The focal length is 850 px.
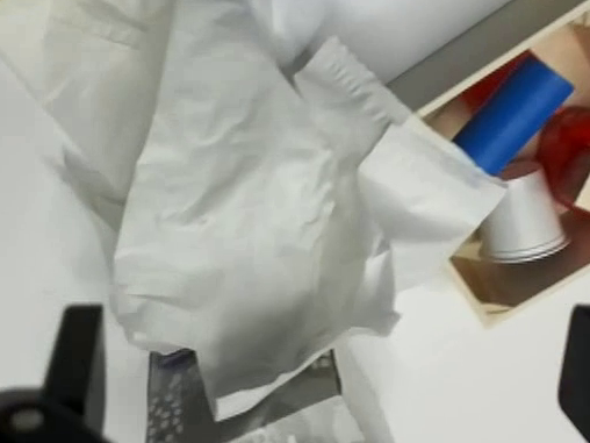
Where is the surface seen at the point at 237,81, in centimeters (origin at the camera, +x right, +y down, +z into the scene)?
(-3.1, -7.3, 44.7)

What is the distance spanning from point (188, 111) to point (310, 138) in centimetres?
6.5

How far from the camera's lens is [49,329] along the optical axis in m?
0.534

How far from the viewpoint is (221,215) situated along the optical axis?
0.440 metres

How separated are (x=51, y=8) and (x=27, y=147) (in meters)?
0.083

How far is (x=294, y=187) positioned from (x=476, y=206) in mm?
94

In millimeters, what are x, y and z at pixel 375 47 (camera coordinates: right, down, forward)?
(43, -97, 491)

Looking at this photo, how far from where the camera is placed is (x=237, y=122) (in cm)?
44.6

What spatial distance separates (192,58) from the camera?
1.450 ft

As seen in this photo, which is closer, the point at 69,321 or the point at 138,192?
the point at 69,321

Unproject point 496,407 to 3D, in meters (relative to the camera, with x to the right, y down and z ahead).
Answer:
(0.134, 0.126, 0.599)

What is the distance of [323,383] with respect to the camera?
43.4cm

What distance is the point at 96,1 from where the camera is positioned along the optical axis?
1.499 ft

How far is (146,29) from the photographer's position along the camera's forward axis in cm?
45.7

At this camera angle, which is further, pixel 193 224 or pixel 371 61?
pixel 371 61

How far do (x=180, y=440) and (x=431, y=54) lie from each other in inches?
10.00

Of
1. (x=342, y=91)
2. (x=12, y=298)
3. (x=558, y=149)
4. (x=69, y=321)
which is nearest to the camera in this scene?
(x=69, y=321)

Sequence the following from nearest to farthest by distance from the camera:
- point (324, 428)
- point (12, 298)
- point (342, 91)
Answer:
point (324, 428) < point (342, 91) < point (12, 298)

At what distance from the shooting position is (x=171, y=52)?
0.438 metres

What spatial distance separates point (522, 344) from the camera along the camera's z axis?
0.581 meters

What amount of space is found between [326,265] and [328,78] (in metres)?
0.098

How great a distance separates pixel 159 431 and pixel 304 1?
0.814 feet

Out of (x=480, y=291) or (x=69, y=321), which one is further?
(x=480, y=291)
